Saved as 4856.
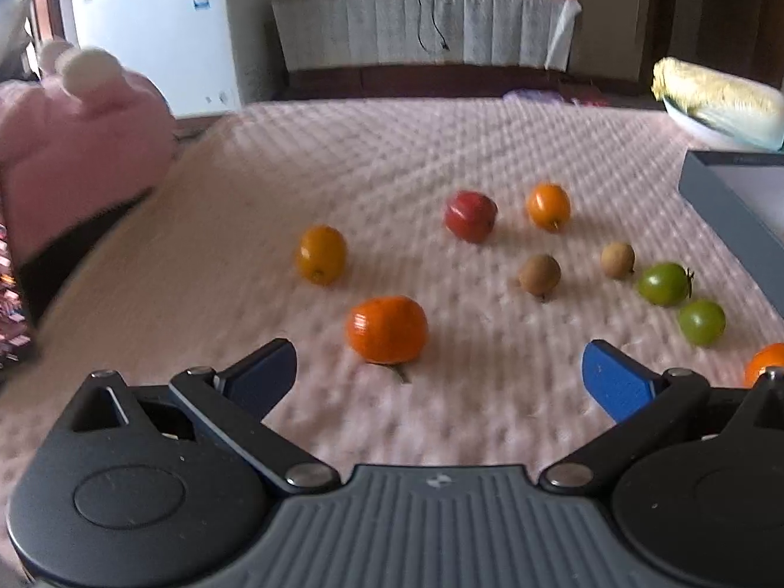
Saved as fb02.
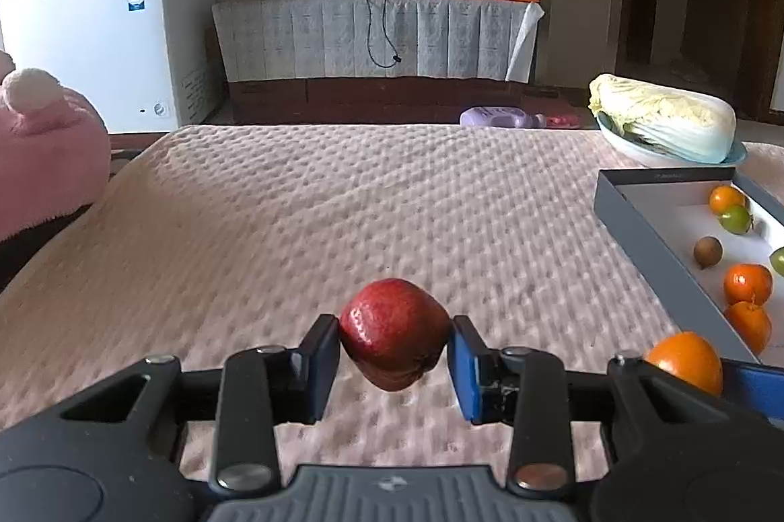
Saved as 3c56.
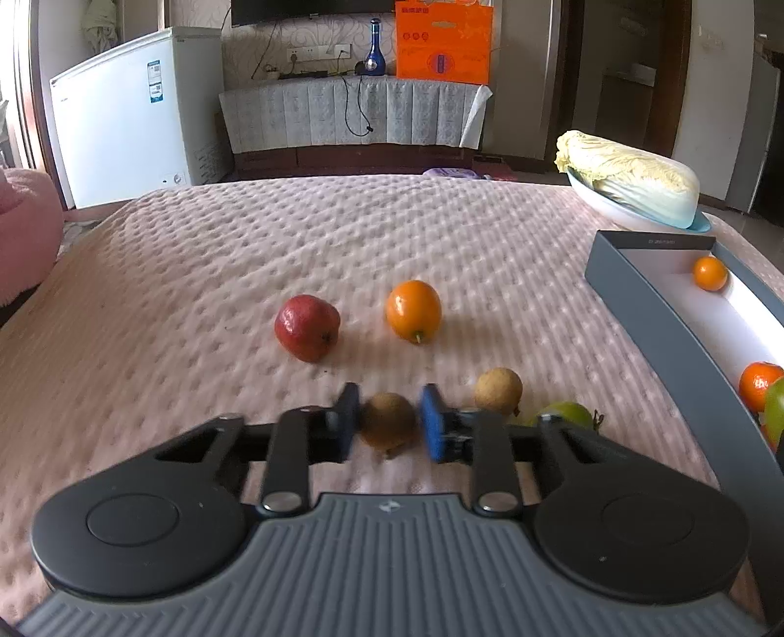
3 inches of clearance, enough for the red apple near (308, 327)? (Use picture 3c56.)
yes
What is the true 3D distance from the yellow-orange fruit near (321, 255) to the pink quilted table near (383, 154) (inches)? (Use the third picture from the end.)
About 7.1 inches, straight-line.
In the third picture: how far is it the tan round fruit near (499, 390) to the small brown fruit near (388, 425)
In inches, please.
~2.1 inches
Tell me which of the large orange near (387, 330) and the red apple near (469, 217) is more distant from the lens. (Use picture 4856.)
The red apple, I'd say.
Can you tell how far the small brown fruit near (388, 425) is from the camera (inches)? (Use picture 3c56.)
It's 5.5 inches away.
